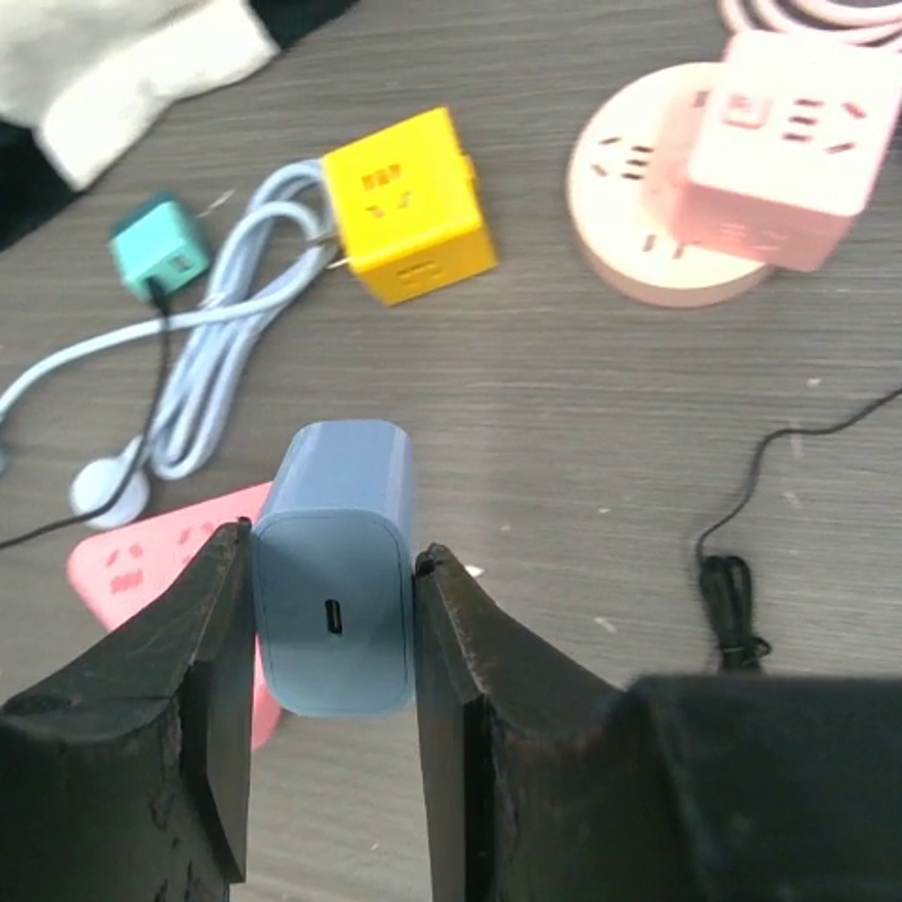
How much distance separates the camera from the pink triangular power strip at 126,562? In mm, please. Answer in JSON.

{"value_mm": 400}

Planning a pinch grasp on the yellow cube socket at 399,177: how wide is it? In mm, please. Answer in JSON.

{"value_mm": 60}

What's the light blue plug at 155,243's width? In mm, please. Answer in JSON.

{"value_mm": 45}

